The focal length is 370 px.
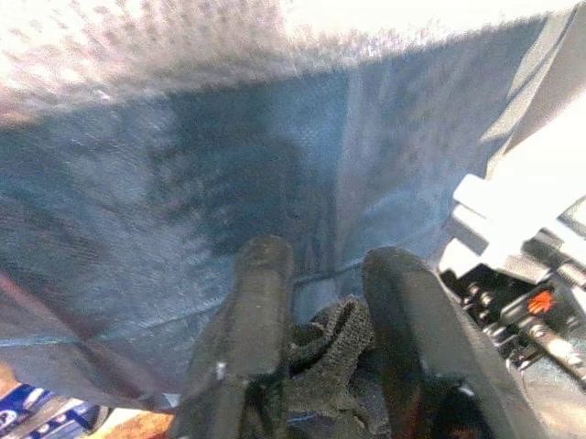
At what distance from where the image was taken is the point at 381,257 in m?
0.088

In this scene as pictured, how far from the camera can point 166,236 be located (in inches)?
10.07

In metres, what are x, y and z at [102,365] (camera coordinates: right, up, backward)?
(-0.188, -0.143, -0.363)

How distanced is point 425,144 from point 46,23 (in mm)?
274

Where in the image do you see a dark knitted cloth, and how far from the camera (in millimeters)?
[330, 339], 110 millimeters

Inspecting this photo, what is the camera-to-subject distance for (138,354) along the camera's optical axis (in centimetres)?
36.4

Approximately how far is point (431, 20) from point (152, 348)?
1.167ft

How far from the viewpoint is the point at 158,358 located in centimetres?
37.9

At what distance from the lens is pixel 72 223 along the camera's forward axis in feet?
0.725

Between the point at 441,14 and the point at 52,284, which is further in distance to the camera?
the point at 52,284

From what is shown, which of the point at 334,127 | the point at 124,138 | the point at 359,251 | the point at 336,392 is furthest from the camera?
the point at 359,251

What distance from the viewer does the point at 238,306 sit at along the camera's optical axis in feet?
0.216

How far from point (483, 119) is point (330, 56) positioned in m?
0.218

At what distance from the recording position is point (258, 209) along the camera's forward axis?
0.273 meters

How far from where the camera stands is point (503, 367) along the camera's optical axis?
0.197 feet

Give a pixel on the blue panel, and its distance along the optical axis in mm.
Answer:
(182, 201), 240 mm

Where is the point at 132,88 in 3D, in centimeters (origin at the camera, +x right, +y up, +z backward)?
(-7.0, 5.7, -16.1)

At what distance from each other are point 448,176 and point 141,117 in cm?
30.4
